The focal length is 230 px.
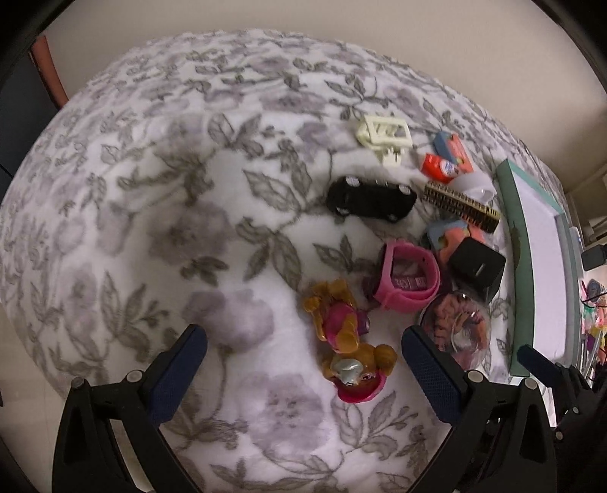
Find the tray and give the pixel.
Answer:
(516, 235)

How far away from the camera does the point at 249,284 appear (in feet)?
0.525

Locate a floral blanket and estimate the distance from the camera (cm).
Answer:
[152, 228], 16.3 cm

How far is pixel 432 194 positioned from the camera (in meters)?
0.184

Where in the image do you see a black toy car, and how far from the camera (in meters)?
[372,199], 0.165 meters

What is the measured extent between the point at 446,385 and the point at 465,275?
0.107 m

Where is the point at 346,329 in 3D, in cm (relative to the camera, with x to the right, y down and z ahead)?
(2.4, 3.8, 12.4)

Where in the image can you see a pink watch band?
(408,279)

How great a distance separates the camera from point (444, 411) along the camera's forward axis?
6.1 centimetres

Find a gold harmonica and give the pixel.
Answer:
(461,205)

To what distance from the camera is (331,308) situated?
0.135 meters

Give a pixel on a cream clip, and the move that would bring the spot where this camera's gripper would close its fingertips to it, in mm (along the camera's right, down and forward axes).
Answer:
(385, 135), offset (79, -154, 58)

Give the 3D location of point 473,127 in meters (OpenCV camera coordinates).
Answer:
(0.284, -0.222, 0.262)

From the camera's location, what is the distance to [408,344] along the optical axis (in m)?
0.101

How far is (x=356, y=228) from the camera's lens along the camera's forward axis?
0.596ft

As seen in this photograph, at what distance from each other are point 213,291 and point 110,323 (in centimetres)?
10.0

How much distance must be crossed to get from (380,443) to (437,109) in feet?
1.374

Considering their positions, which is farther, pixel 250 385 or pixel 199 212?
pixel 199 212

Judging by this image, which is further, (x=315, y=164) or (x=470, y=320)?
(x=315, y=164)

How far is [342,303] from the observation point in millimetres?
138

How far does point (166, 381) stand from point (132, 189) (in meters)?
0.190

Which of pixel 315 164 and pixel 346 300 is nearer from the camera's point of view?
pixel 346 300

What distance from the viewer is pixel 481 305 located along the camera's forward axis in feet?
0.478
